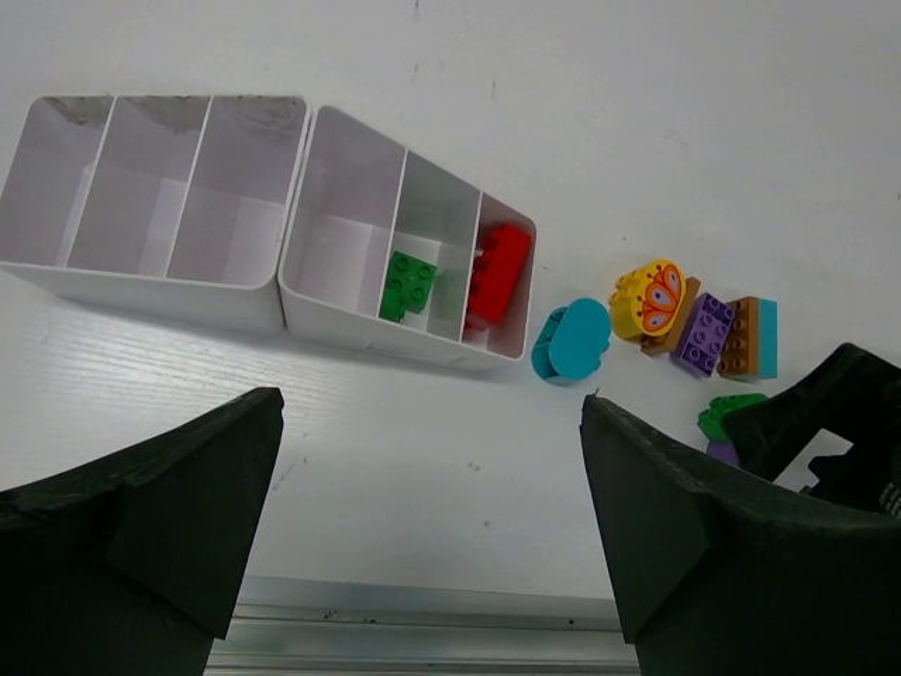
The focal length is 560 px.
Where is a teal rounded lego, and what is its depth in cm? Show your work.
Location: (573, 338)
Opposite edges: (553, 381), (594, 300)
Size in pixels = sqrt((594 - 553)**2 + (381 - 300)**2) = 91 px
Real size ~ 6.6 cm
Distance = focal length * real size / size in pixels = 560 * 6.6 / 91 = 40.6 cm
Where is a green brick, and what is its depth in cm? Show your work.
Location: (724, 404)
Opposite edges: (707, 435), (743, 394)
Size in pixels = sqrt((743 - 707)**2 + (435 - 394)**2) = 55 px
Real size ~ 4.3 cm
Distance = focal length * real size / size in pixels = 560 * 4.3 / 55 = 43.8 cm
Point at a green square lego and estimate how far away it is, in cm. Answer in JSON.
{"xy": [411, 275], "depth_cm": 37.3}
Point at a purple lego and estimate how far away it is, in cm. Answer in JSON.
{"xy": [701, 341], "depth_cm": 43.3}
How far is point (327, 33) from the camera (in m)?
0.408
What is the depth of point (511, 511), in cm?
39.3
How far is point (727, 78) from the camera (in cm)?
51.3
